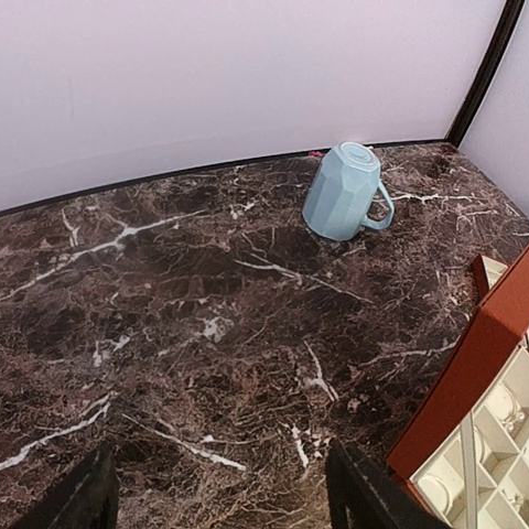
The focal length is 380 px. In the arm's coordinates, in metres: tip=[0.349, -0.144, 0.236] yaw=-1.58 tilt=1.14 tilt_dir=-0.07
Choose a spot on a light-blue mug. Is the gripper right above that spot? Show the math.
Light-blue mug: at (347, 182)
Where the gripper would land: (189, 514)
Gap right in the image ≈ 0.166 m
Gap up in the image ≈ 0.321 m
Image right, in the arm's axes = (cos(yaw), sin(yaw)) = (cos(-1.58), sin(-1.58)) = (-0.009, -1.000)
Image up, in the arm's axes = (-sin(yaw), cos(yaw)) = (1.000, -0.009)
Move = gap right × image right + gap up × image up = 0.166 × (-0.009, -1.000) + 0.321 × (1.000, -0.009) = (0.320, -0.169) m
New position = tip + move = (0.349, -0.144) + (0.320, -0.169) = (0.669, -0.313) m
Distance to move = √(0.320² + (-0.169)²) = 0.362 m
Lined up (within 0.02 m)? 0.362 ≥ 0.02, so no
